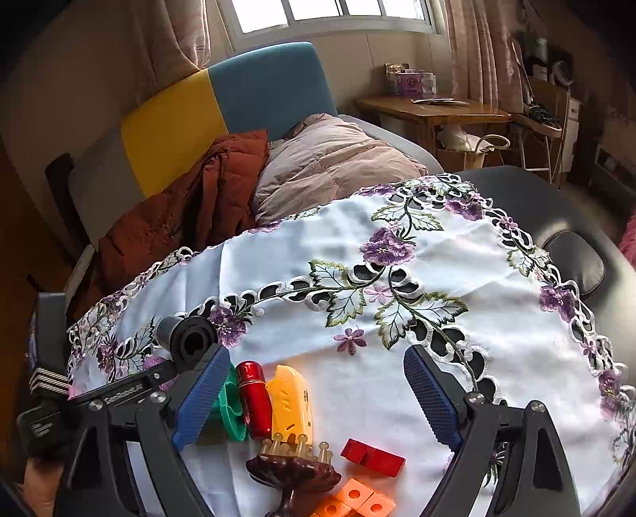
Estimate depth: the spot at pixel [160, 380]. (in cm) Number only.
17.3
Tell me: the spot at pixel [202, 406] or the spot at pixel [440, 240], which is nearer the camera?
spot at pixel [202, 406]
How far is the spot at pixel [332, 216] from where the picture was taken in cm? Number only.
34.5
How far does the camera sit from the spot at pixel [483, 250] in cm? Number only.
24.8
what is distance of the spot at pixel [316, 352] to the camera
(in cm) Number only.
22.0
